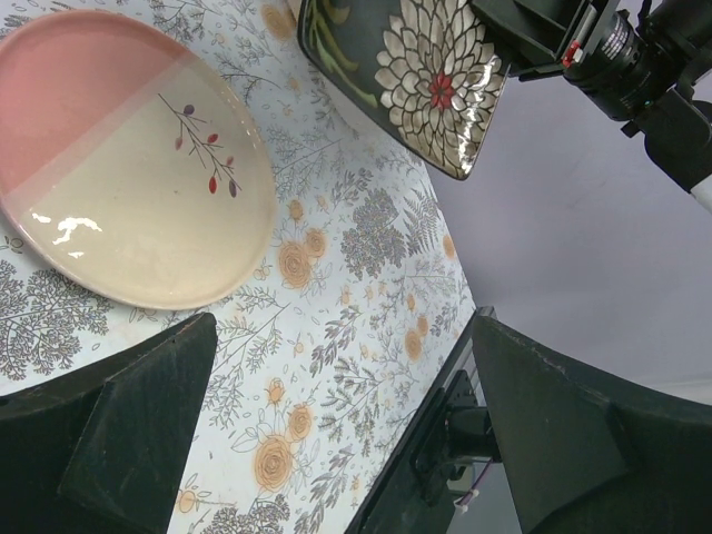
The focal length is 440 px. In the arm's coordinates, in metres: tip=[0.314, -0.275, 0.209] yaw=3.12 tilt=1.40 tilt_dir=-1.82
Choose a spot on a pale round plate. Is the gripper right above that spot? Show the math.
Pale round plate: pixel (137, 178)
Going straight down, the gripper lands at: (92, 377)
Error right in the image ≈ -0.005 m (as if seen from straight overhead; perspective puts the point's pixel right of the landing spot)
Error up in the image ≈ 0.135 m
Image right, in the arm's axes = (cos(yaw), sin(yaw)) = (cos(3.12), sin(3.12)) = (-1.000, 0.022)
Image up, in the arm's axes = (-sin(yaw), cos(yaw)) = (-0.022, -1.000)
Move = error right * image right + error up * image up = -0.005 * (-1.000, 0.022) + 0.135 * (-0.022, -1.000) = (0.002, -0.135) m
Goal = tip + move = (0.314, -0.275) + (0.002, -0.135) = (0.316, -0.410) m
Distance to move = sqrt(0.002^2 + (-0.135)^2) = 0.135 m
Lined up (within 0.02 m)? 0.135 >= 0.02, so no
